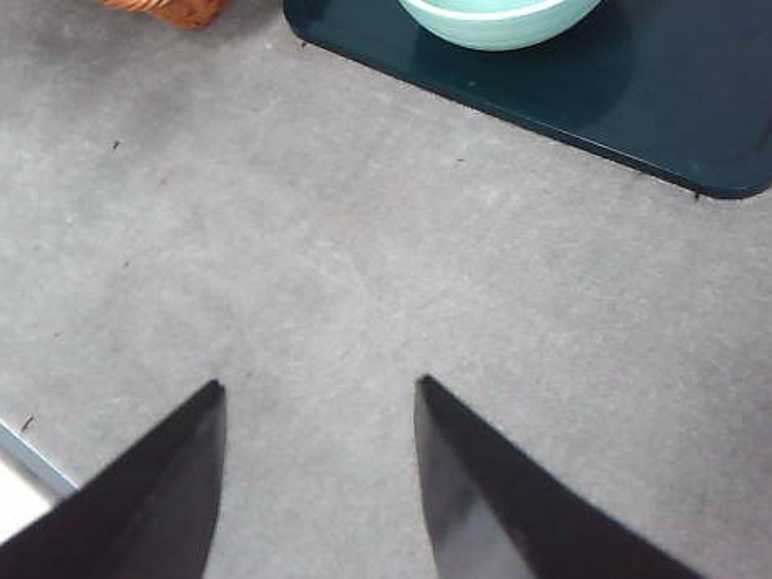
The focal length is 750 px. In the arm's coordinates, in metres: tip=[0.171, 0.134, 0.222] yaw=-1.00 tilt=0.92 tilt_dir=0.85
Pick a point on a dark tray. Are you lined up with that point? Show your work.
Dark tray: pixel (693, 80)
Where the gripper would land if it went straight down: (491, 536)
Error right in the picture ≈ 0.110 m
Error up in the picture ≈ 0.187 m
Picture right, in the arm's axes = (cos(yaw), sin(yaw)) = (cos(-1.00), sin(-1.00)) = (0.540, -0.841)
Picture up, in the arm's axes = (-sin(yaw), cos(yaw)) = (0.841, 0.540)
Move = error right · picture right + error up · picture up = 0.110 · (0.540, -0.841) + 0.187 · (0.841, 0.540) = (0.217, 0.008) m
New position = tip + move = (0.171, 0.134) + (0.217, 0.008) = (0.388, 0.142) m
Length of the move = √(0.217² + 0.008²) = 0.217 m
Lined up (within 0.02 m)? 0.217 ≥ 0.02, so no
